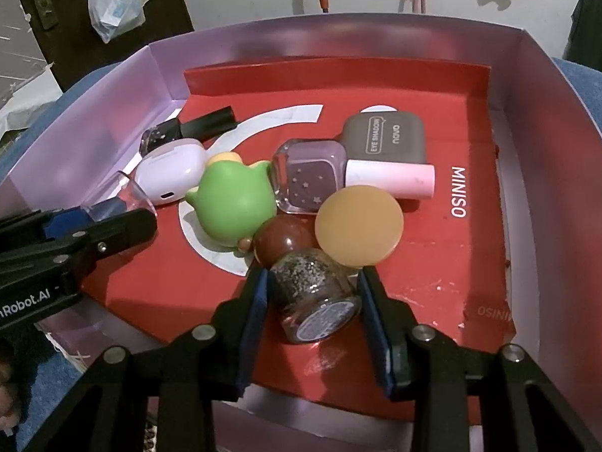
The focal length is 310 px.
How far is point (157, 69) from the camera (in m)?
0.254
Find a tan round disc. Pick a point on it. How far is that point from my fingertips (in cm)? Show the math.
Where the fingertips would meet: pixel (314, 282), depth ≈ 12.9 cm
Tan round disc: pixel (360, 223), depth ≈ 12.6 cm
Ahead = object depth - fingertip depth = 12.6 - 12.9 = -0.3 cm
Right of the fingertips ≈ 1.9 cm
Down from the fingertips ≈ -2.5 cm
Total distance = √(ahead² + right² + down²) = √((-0.3)² + 1.9² + (-2.5)²) = 3.2 cm
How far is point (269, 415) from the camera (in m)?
0.096
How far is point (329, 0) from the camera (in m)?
1.105
